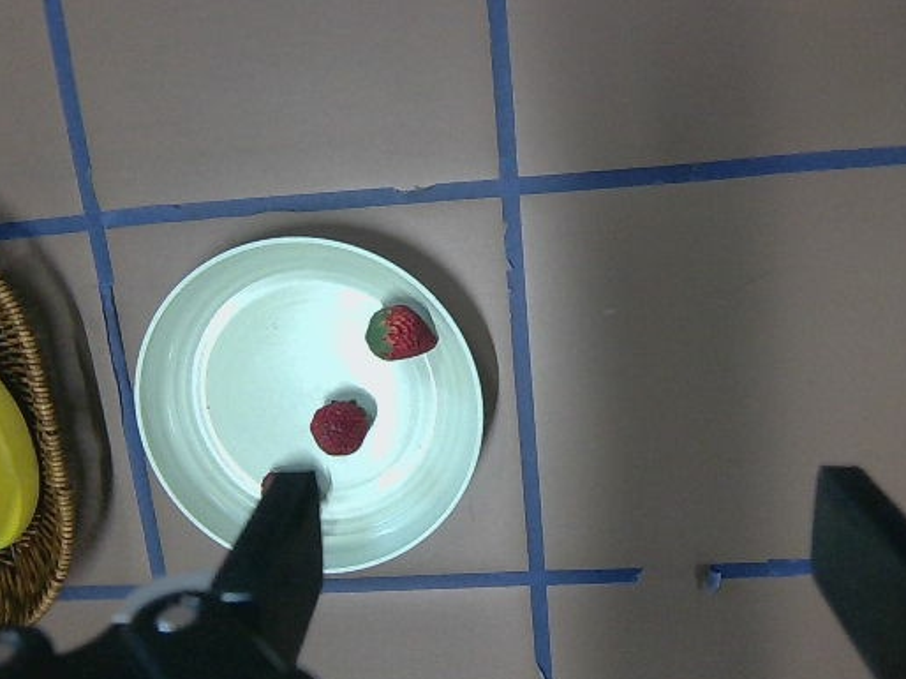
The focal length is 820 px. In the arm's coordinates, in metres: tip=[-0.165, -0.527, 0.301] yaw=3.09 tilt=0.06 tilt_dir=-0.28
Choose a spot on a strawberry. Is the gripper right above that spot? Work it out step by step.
Strawberry: pixel (399, 335)
Spot straight below the gripper: (569, 258)
Error right in the image ≈ -0.090 m
Error up in the image ≈ -0.037 m
Image right, in the arm's axes = (cos(yaw), sin(yaw)) = (cos(3.09), sin(3.09)) = (-0.999, 0.052)
Image up, in the arm's axes = (-sin(yaw), cos(yaw)) = (-0.052, -0.999)
Move = error right * image right + error up * image up = -0.090 * (-0.999, 0.052) + (-0.037) * (-0.052, -0.999) = (0.092, 0.032) m
Target = tip + move = (-0.165, -0.527) + (0.092, 0.032) = (-0.073, -0.495) m
Distance to move = sqrt(0.092^2 + 0.032^2) = 0.097 m
Lined up (within 0.02 m)? 0.097 >= 0.02, so no
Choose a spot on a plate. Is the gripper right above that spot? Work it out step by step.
Plate: pixel (254, 341)
Spot straight below the gripper: (569, 258)
Error right in the image ≈ -0.180 m
Error up in the image ≈ -0.046 m
Image right, in the arm's axes = (cos(yaw), sin(yaw)) = (cos(3.09), sin(3.09)) = (-0.999, 0.052)
Image up, in the arm's axes = (-sin(yaw), cos(yaw)) = (-0.052, -0.999)
Move = error right * image right + error up * image up = -0.180 * (-0.999, 0.052) + (-0.046) * (-0.052, -0.999) = (0.182, 0.037) m
Target = tip + move = (-0.165, -0.527) + (0.182, 0.037) = (0.017, -0.490) m
Distance to move = sqrt(0.182^2 + 0.037^2) = 0.186 m
Lined up (within 0.02 m)? 0.186 >= 0.02, so no
